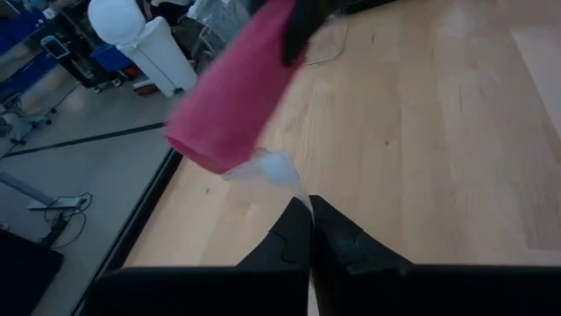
What distance separates the spot at (125,86) from the camera, in inches? approximately 133.2 inches
What distance separates the spot at (149,109) from the camera, in inches? approximately 105.2 inches
What distance separates the spot at (412,194) from the camera, in inches? approximately 10.7 inches
What distance separates the spot at (125,41) from the camera, in inches? approximately 85.3 inches
What distance separates the spot at (531,104) from the camera, in inches? approximately 11.0 inches
What distance separates the spot at (545,63) from the camera, in inches? approximately 12.0 inches
Estimate depth: the spot at (330,75). [inches] approximately 17.9 inches
How far do you reckon the spot at (125,41) is from the spot at (545,63), in inches? approximately 99.2 inches
